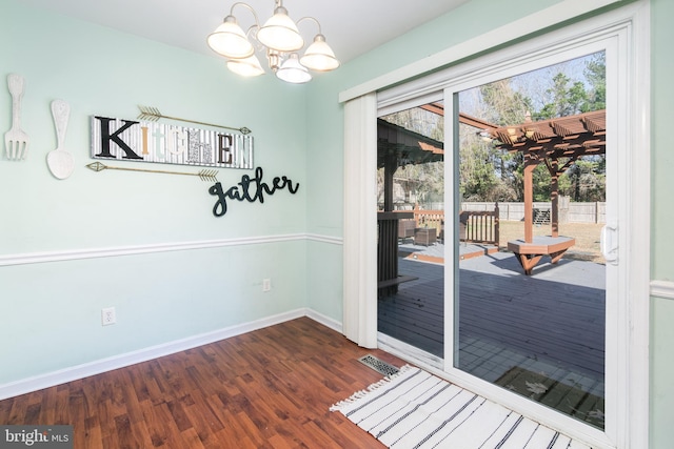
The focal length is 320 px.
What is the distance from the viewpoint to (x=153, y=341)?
8.51 ft

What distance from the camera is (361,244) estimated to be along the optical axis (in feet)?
9.00

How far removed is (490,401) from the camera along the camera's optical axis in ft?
6.60

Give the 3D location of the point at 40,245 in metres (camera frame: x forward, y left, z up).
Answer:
(2.14, 1.96, -0.14)

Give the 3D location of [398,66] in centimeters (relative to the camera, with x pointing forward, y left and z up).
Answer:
(249, -47, 121)

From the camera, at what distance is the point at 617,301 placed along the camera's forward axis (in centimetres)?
158

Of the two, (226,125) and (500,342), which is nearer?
(500,342)

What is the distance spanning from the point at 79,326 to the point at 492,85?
10.6 ft

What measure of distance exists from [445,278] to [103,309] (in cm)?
248

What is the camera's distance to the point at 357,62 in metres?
2.83

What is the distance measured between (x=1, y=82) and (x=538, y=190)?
3308 mm

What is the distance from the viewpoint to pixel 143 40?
248cm

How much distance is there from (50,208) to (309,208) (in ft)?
6.77

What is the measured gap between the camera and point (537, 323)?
1.97m

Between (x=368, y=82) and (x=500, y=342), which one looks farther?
(x=368, y=82)

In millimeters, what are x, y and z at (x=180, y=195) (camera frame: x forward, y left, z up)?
(2680, 1291, 243)

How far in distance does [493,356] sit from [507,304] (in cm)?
37

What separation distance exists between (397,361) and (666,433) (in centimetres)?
148

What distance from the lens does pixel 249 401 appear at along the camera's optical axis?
2027 mm

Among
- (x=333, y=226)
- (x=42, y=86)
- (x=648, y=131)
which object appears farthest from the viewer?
(x=333, y=226)

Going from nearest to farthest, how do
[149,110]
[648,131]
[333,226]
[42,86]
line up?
[648,131]
[42,86]
[149,110]
[333,226]

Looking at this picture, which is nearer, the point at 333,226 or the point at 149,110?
the point at 149,110

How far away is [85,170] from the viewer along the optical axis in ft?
7.48
